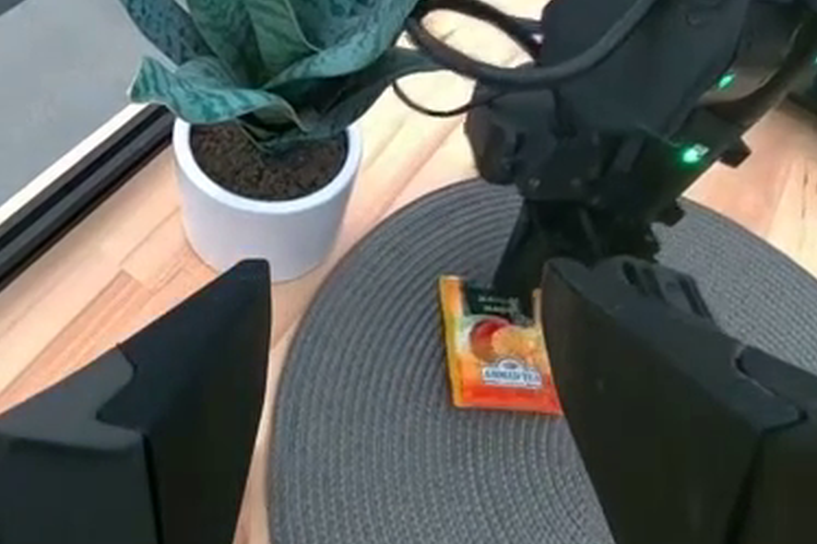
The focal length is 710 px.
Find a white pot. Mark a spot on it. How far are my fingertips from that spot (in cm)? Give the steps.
Where the fingertips would meet: pixel (412, 296), depth ≈ 11.0 cm
White pot: pixel (241, 228), depth ≈ 34.7 cm
Ahead = object depth − fingertip depth = 34.7 − 11.0 = 23.7 cm
Right of the fingertips ≈ -6.2 cm
Down from the fingertips ≈ 0.8 cm
Straight-line distance = √(ahead² + right² + down²) = √(23.7² + (-6.2)² + 0.8²) = 24.5 cm
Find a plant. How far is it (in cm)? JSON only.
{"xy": [285, 55], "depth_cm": 28.5}
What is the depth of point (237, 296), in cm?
9.0
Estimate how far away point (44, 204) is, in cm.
38.2
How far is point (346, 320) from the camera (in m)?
0.384
